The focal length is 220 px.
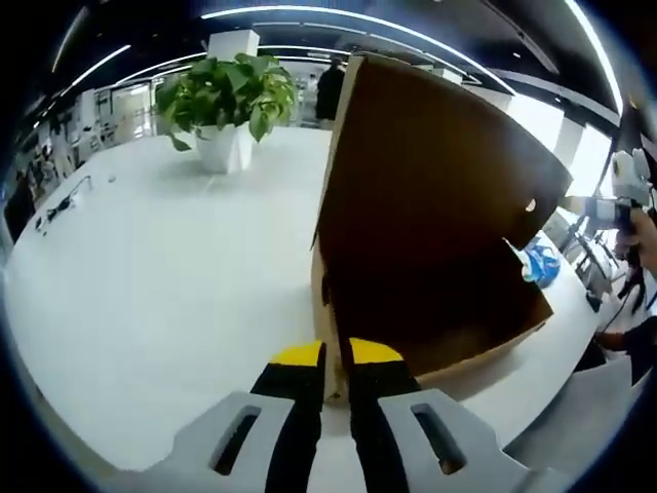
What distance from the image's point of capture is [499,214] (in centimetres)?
22.6

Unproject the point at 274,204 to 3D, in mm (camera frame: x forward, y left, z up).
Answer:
(391, 116, 74)

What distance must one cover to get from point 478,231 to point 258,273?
0.298 m

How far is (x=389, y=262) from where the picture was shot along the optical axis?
256 mm

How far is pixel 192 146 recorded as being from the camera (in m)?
0.603

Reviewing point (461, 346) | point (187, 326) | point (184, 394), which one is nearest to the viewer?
point (184, 394)

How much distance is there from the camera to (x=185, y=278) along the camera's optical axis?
9.20 inches

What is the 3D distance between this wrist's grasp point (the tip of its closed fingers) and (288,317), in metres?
0.119

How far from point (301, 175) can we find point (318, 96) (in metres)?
2.455

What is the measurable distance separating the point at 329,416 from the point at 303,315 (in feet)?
0.380

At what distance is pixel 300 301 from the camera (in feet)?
0.812

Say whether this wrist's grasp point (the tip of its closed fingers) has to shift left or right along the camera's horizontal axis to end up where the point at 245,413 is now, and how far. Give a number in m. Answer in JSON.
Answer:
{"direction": "left", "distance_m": 0.026}

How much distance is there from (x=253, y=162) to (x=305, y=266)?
400 millimetres

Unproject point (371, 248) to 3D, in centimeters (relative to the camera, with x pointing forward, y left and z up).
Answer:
(23.3, -3.8, -0.4)

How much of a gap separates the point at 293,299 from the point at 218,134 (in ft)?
1.285

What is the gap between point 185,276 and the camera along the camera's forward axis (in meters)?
0.235

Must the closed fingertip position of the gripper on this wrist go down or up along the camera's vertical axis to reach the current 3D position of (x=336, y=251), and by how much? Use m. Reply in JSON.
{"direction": "up", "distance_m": 0.043}

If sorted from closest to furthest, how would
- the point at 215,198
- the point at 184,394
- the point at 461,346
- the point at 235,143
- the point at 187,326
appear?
1. the point at 184,394
2. the point at 187,326
3. the point at 461,346
4. the point at 215,198
5. the point at 235,143

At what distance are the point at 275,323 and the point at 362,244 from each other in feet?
0.418

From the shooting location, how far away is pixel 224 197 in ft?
1.266

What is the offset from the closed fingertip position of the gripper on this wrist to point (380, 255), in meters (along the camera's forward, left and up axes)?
(0.119, -0.053, 0.038)

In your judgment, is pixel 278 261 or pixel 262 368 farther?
pixel 278 261

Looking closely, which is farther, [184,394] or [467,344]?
[467,344]

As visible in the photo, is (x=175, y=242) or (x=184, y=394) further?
(x=175, y=242)

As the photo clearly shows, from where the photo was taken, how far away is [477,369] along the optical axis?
0.644 ft

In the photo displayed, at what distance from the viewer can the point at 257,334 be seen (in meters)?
0.205

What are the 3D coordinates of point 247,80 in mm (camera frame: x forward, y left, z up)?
(308, 173, 320)
